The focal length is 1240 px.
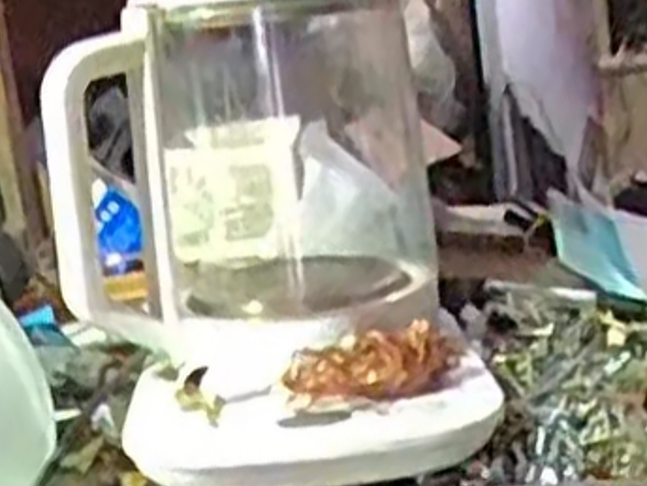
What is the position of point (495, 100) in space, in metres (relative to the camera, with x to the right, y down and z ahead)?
(0.278, -0.230, 2.022)

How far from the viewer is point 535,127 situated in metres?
2.094

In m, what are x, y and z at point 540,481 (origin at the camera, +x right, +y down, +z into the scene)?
(0.088, 0.097, 0.512)

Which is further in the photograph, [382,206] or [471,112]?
[471,112]

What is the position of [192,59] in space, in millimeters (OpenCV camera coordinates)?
(-61, -86, 579)

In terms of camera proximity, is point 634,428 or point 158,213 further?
point 158,213

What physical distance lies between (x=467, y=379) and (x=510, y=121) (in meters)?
1.510

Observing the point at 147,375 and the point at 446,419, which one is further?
the point at 147,375

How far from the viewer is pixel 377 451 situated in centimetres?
51.3

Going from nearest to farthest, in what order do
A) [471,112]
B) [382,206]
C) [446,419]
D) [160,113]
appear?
[446,419] → [160,113] → [382,206] → [471,112]

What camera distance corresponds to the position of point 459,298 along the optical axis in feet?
2.269

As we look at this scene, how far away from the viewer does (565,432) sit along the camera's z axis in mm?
538

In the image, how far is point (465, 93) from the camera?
6.157ft

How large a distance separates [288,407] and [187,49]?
0.564ft

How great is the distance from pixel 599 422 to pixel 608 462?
2.4cm

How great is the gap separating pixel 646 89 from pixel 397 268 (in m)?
1.856

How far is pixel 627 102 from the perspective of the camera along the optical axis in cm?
244.7

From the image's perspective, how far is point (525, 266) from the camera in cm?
68.4

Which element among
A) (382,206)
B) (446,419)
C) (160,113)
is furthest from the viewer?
(382,206)

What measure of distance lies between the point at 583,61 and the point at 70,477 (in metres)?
1.781

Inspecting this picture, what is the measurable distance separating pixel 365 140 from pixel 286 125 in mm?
49

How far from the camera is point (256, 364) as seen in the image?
58.0 centimetres

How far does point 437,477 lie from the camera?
0.524 m
